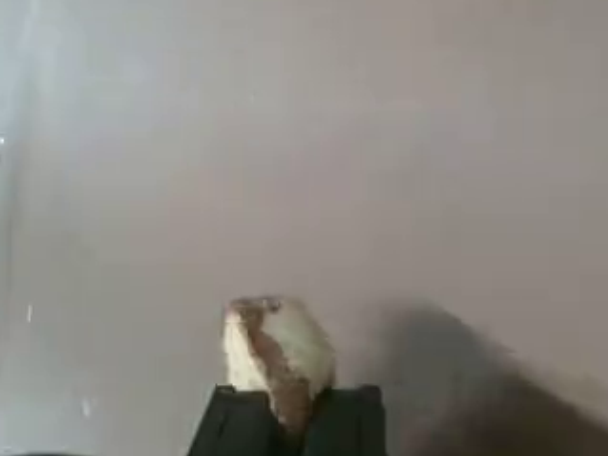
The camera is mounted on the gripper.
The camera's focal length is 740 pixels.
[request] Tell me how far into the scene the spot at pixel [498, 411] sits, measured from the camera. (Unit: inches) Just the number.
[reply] 8.6
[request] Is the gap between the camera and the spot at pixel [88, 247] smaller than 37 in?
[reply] Yes.
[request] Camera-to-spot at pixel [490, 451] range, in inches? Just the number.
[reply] 8.7
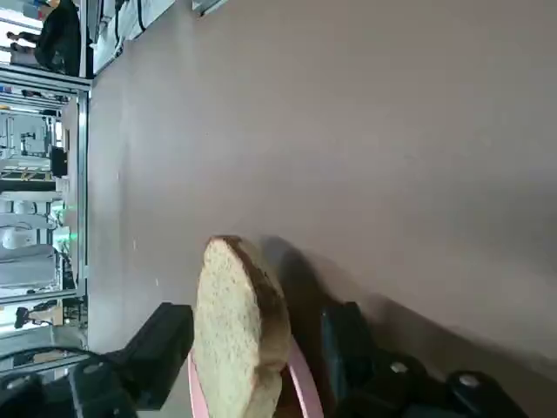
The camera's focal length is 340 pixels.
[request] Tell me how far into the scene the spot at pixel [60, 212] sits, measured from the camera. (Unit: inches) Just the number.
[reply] 141.5
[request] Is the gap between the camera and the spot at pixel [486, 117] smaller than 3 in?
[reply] No.
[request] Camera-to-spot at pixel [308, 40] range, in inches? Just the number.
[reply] 8.8
